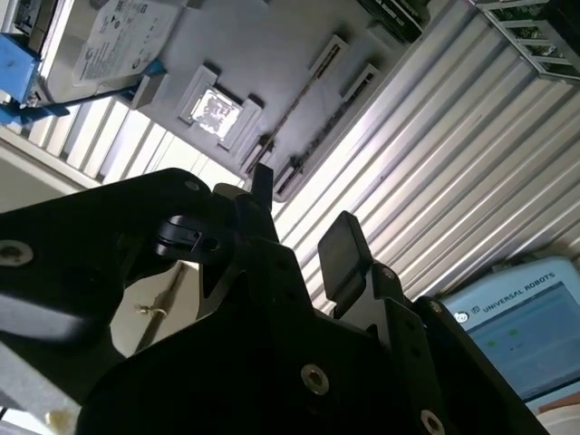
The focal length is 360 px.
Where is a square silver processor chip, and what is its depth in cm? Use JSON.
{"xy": [216, 113], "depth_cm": 32.3}
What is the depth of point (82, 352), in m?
0.063
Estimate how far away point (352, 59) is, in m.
0.307
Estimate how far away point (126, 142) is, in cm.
35.8
